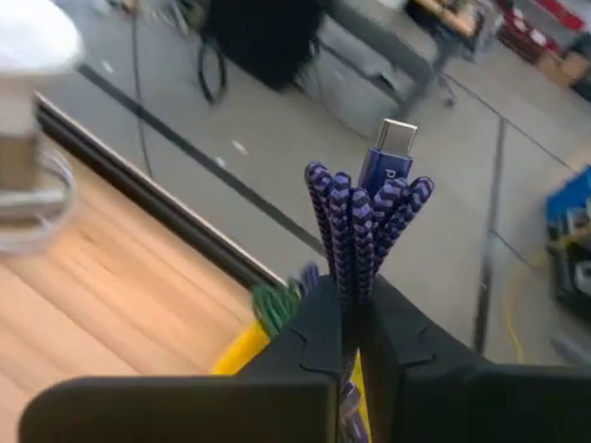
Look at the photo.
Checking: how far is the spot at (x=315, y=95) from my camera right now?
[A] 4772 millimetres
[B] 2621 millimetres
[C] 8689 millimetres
[B]
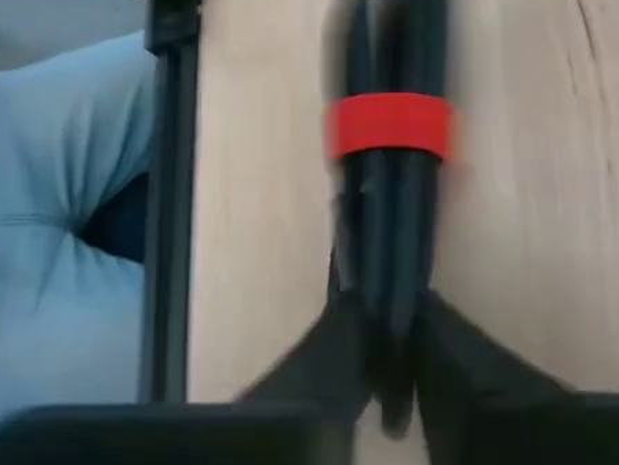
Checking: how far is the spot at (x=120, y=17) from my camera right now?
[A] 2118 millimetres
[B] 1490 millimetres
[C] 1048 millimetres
[B]
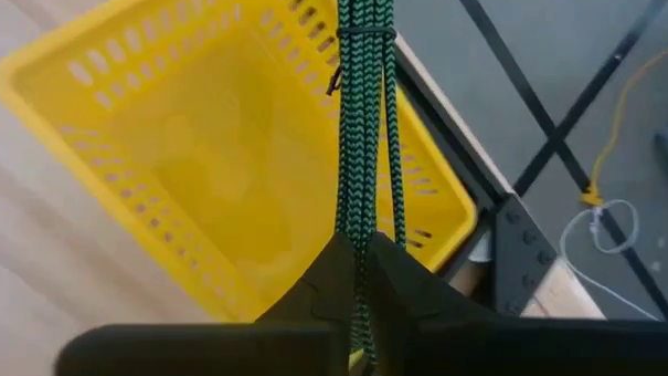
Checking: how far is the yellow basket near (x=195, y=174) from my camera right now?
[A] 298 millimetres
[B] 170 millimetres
[B]
